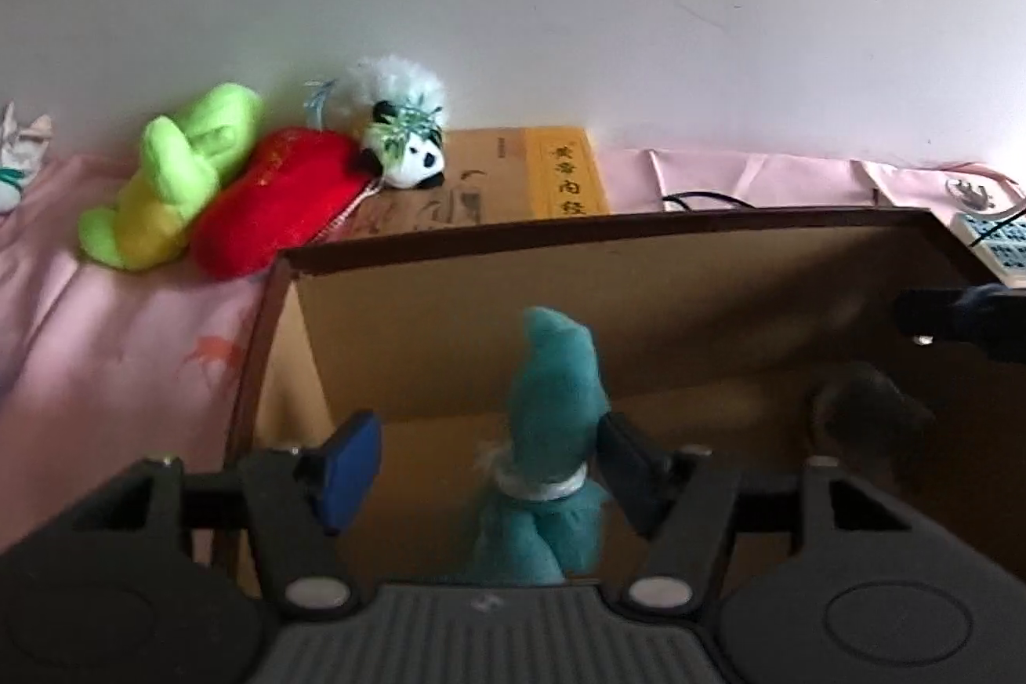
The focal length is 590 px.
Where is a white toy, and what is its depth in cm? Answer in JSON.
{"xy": [393, 104], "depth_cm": 42.4}
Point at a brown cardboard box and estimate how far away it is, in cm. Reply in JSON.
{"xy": [505, 175], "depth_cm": 45.4}
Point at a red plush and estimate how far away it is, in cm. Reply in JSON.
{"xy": [301, 178], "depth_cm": 39.0}
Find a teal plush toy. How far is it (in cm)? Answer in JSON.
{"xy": [541, 511], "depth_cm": 14.1}
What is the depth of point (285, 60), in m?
0.47
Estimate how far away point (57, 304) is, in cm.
34.4
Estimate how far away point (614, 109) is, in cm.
50.4
